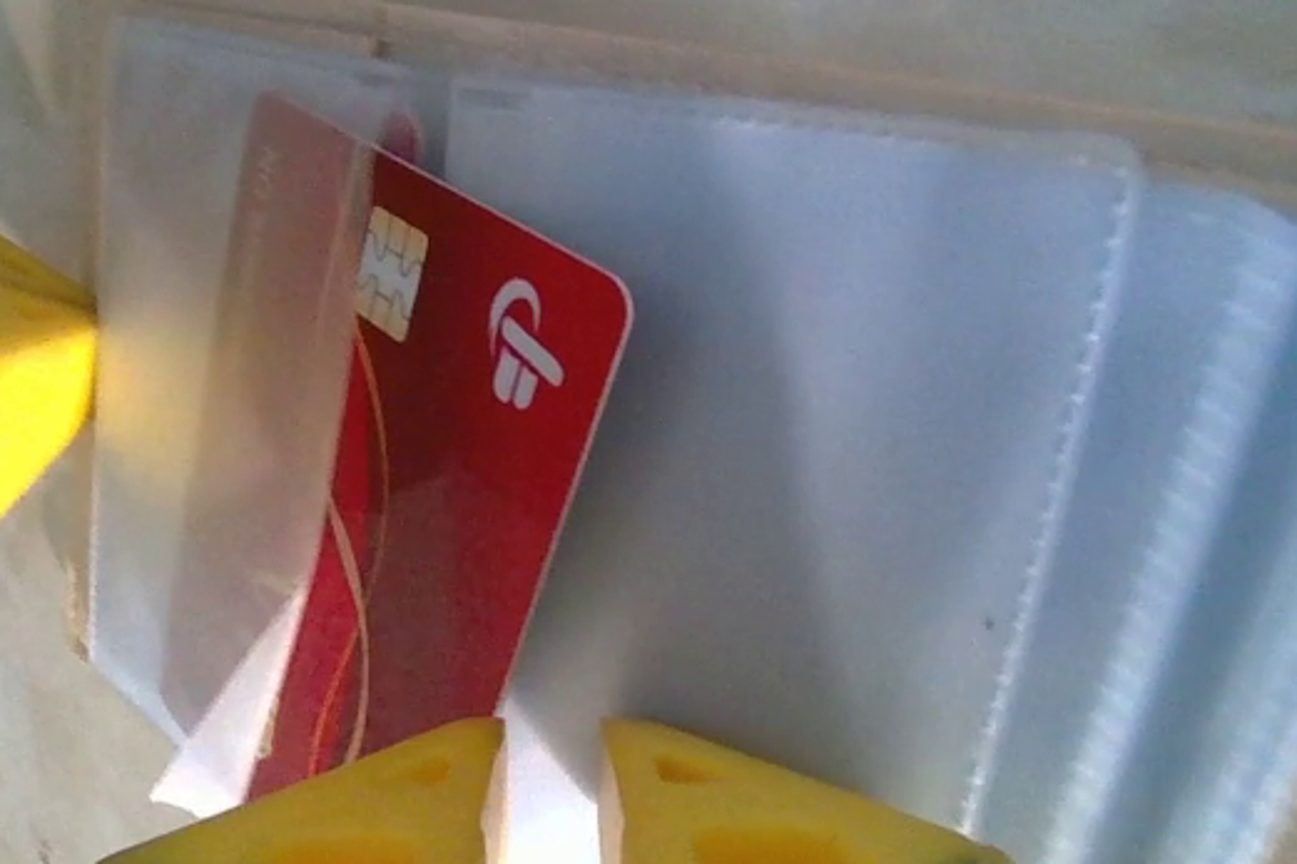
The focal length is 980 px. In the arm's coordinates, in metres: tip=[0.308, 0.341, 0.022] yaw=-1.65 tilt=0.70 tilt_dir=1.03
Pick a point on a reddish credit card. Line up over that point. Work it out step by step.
Reddish credit card: pixel (489, 342)
Spot straight below the gripper: (565, 759)
Gap right in the picture ≈ -0.003 m
Gap up in the picture ≈ 0.041 m
Picture right, in the arm's axes = (cos(yaw), sin(yaw)) = (cos(-1.65), sin(-1.65)) = (-0.079, -0.997)
Picture up, in the arm's axes = (-sin(yaw), cos(yaw)) = (0.997, -0.079)
Move = gap right × picture right + gap up × picture up = -0.003 × (-0.079, -0.997) + 0.041 × (0.997, -0.079) = (0.041, 0.000) m
Goal = tip + move = (0.308, 0.341) + (0.041, 0.000) = (0.349, 0.341) m
Length of the move = √(0.041² + 0.000²) = 0.041 m
Lined up before the move (within 0.02 m)? 0.041 ≥ 0.02, so no
